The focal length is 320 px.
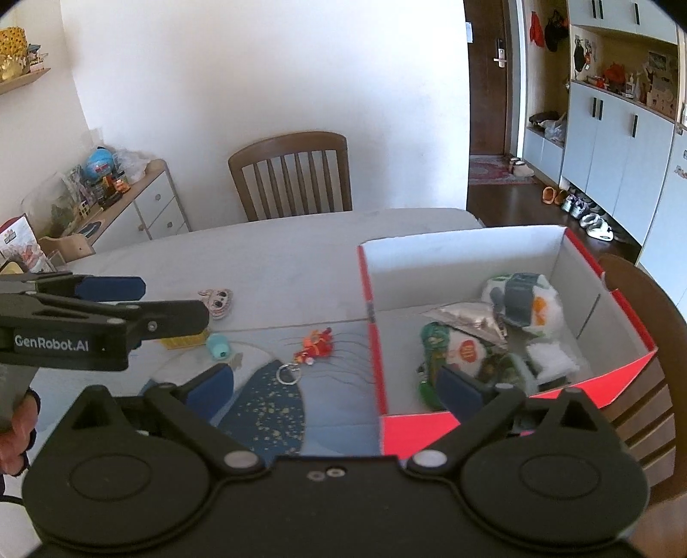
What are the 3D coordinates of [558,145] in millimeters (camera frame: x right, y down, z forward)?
(1746, -1159, 1868)

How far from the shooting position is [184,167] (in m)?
1.190

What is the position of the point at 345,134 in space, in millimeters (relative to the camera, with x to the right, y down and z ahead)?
(32, -621, 1142)

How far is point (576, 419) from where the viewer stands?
0.066 meters

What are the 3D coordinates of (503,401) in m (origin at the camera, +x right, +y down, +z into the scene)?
(0.047, 0.031, 0.078)

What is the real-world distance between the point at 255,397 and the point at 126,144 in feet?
4.434

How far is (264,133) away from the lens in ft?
3.685

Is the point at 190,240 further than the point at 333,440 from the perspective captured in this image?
Yes

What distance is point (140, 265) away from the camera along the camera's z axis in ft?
2.009

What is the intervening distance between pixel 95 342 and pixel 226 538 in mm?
112

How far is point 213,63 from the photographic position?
0.905m

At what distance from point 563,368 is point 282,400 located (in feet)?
1.014

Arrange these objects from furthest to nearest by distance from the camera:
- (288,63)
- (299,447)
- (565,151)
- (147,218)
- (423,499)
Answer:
(565,151) > (147,218) > (288,63) > (299,447) > (423,499)

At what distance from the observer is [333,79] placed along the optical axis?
3.239 ft

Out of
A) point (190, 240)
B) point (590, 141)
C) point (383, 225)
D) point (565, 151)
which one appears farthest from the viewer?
point (565, 151)

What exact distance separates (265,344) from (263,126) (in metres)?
1.017

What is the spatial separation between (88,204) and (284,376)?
1.166 meters

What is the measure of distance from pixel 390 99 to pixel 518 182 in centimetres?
184.9

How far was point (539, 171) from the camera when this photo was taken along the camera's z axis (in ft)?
7.382

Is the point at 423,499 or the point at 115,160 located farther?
the point at 115,160

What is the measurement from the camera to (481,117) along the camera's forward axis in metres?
2.432

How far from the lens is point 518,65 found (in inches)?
75.22

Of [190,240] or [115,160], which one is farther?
[115,160]
